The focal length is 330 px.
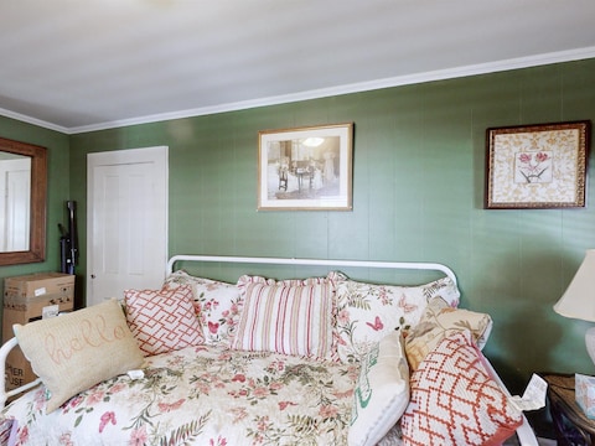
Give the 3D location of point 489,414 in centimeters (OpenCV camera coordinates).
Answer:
(57, 57, 99)

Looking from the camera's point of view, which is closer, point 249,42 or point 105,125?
point 249,42

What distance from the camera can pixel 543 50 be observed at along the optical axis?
5.91 ft

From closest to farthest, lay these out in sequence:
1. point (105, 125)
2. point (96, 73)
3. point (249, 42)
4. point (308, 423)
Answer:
point (308, 423)
point (249, 42)
point (96, 73)
point (105, 125)

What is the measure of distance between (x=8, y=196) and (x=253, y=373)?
8.45 ft

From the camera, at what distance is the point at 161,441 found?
131 centimetres

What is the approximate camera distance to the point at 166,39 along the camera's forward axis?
1.68 meters

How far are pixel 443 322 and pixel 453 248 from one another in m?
0.68

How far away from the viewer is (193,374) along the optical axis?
5.52 ft

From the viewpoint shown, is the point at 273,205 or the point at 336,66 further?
the point at 273,205

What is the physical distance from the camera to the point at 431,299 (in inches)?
73.9

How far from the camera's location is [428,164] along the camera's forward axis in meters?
2.10

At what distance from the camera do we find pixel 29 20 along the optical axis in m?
1.53

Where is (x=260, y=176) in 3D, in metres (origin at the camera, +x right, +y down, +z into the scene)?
(-0.28, -0.35, 2.50)

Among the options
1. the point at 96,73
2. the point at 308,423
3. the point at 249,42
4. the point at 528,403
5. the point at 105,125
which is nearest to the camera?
the point at 528,403

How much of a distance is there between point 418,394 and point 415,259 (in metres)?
1.11

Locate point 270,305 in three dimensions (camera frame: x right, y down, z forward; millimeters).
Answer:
(-170, 526, 2117)

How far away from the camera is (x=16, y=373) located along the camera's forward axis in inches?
97.2

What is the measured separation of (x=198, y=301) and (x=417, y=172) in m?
1.70

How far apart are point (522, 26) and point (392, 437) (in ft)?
6.22

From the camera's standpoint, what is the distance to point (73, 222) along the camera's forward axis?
3088mm

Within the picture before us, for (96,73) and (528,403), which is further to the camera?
(96,73)

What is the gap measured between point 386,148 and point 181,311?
1709mm
